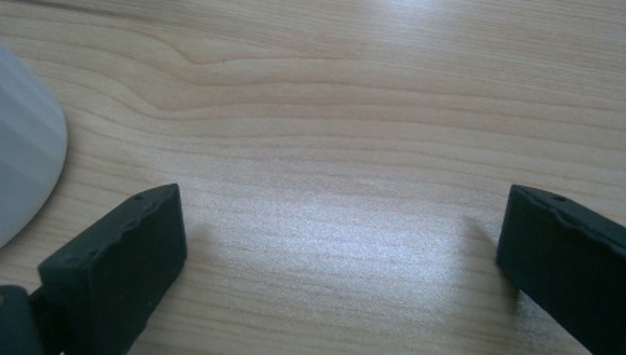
pixel column 471, row 42 further from lens than pixel column 396, row 164
(Y/N)
=> Y
Could you check which is nearer to the camera, pixel column 507, row 274 or pixel column 578, row 305?
=> Pixel column 578, row 305
From the camera, how far is pixel column 549, row 172?
=> 4.4 inches
please estimate depth for pixel column 61, row 96
=> 4.9 inches
How far away from the viewer does pixel column 217, row 148 sit?
=> 4.5 inches
